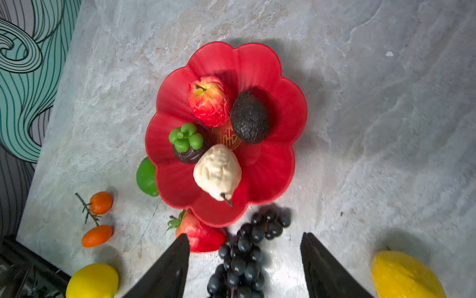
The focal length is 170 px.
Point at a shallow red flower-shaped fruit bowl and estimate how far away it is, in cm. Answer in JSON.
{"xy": [247, 66], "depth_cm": 25.9}
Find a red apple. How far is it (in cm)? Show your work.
Location: (207, 100)
Edge pixels: (191, 107), (225, 97)
Size in pixels = sqrt((225 - 191)**2 + (107 - 97)**2) = 35 px
Actual size ~ 5.2 cm
Depth = focal length * actual size / size in pixels = 170 * 5.2 / 35 = 25.3 cm
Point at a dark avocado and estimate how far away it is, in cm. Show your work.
Location: (250, 113)
Edge pixels: (235, 101), (265, 137)
Size in pixels = sqrt((265 - 235)**2 + (137 - 101)**2) = 47 px
Actual size ~ 6.5 cm
Depth = focal length * actual size / size in pixels = 170 * 6.5 / 47 = 23.5 cm
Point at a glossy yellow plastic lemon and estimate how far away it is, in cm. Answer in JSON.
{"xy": [402, 277], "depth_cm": 15.6}
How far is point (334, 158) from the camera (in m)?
0.23
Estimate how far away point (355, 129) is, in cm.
22.8
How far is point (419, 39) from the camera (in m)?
0.22
